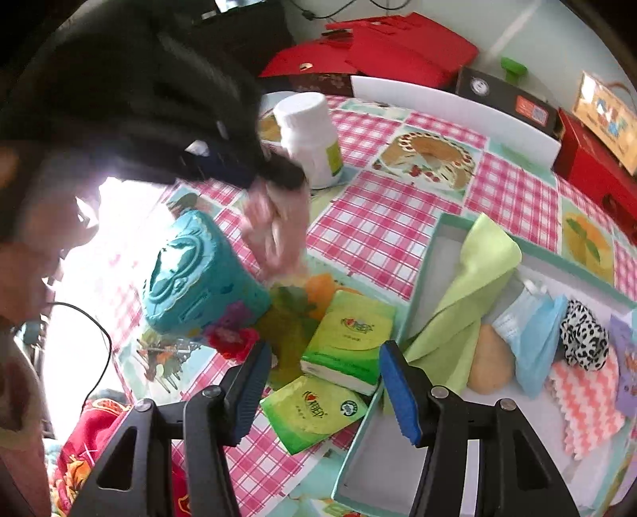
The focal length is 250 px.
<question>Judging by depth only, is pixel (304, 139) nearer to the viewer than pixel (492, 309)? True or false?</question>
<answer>False</answer>
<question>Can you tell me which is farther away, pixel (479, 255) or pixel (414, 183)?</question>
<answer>pixel (414, 183)</answer>
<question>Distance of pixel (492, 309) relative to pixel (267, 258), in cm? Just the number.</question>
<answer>16</answer>
